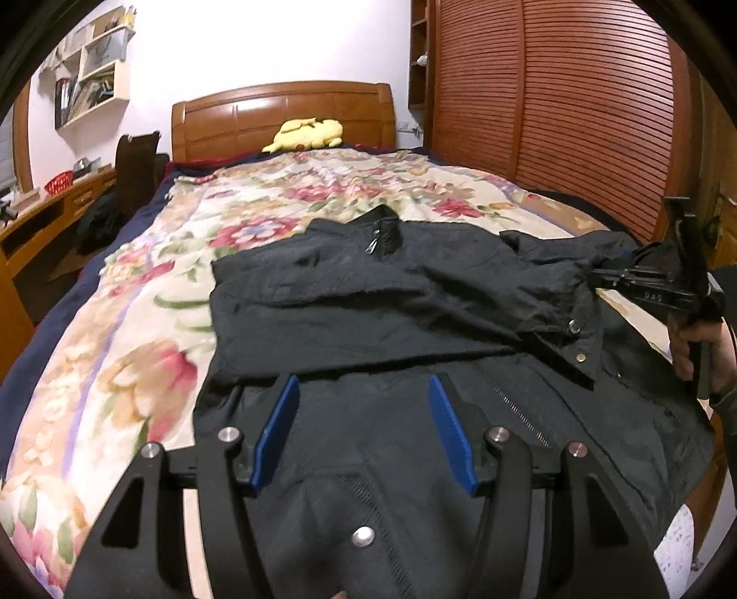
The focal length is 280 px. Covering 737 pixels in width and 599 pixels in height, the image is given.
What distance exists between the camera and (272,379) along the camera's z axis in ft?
0.781

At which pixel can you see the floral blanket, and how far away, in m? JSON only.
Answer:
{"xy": [138, 323], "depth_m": 0.315}

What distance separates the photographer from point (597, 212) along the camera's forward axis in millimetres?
613

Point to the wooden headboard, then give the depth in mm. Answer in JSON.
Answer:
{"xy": [281, 115], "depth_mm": 1399}

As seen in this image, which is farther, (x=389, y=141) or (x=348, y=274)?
(x=389, y=141)

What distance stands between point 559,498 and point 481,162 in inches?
57.10

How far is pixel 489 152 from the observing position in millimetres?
1099

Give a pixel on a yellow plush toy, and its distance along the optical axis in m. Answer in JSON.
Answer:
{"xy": [307, 134], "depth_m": 1.360}

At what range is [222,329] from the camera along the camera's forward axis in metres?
0.273

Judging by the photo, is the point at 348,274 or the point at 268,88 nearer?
the point at 348,274

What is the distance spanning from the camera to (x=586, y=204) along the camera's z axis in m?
0.649

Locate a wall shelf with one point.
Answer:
(92, 79)

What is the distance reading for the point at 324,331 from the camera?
0.293 meters

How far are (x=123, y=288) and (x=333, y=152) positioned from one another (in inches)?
50.97

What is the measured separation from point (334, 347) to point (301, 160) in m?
1.309

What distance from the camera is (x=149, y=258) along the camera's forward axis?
48.8 cm

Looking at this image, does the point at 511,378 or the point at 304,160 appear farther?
the point at 304,160

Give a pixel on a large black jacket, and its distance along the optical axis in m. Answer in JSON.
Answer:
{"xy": [369, 295], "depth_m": 0.306}

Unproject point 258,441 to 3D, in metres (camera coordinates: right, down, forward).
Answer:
(-0.032, 0.040, 0.074)

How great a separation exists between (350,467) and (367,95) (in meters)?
2.040

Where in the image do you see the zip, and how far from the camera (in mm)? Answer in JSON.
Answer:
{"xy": [521, 415], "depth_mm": 198}

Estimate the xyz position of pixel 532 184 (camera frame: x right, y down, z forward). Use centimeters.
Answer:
(67.3, -49.2, 92.7)

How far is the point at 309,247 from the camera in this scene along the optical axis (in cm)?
42.0
